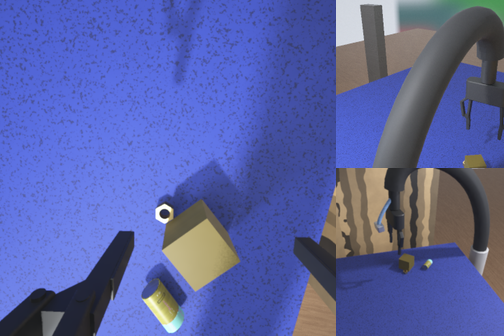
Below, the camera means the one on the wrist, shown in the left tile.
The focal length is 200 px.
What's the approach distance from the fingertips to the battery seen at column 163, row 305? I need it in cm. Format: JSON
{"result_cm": 9.0}
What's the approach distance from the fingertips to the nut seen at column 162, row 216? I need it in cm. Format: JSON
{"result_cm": 11.1}
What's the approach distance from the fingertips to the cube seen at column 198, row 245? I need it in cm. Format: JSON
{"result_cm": 6.4}
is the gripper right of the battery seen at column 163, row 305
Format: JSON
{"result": true}
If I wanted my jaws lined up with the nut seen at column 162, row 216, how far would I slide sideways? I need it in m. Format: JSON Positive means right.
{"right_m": -0.039}
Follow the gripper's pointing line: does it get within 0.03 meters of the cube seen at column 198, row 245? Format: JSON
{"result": false}
